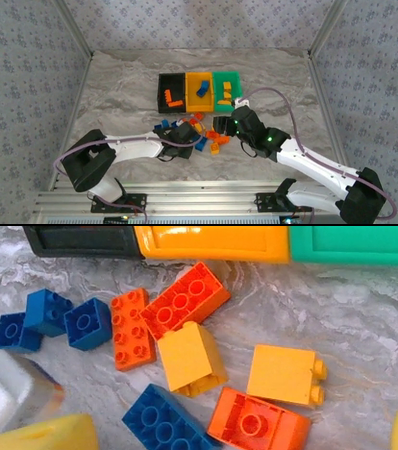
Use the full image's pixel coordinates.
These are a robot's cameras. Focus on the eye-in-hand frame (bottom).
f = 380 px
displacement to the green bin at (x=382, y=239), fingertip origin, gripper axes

It's 8.7 cm right, 0.1 cm up and 15.1 cm forward.

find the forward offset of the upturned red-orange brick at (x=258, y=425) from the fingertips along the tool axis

The upturned red-orange brick at (x=258, y=425) is 11.0 cm ahead.

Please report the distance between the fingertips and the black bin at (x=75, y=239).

approx 28.1 cm

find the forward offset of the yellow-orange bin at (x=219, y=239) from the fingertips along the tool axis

Still 19.0 cm.

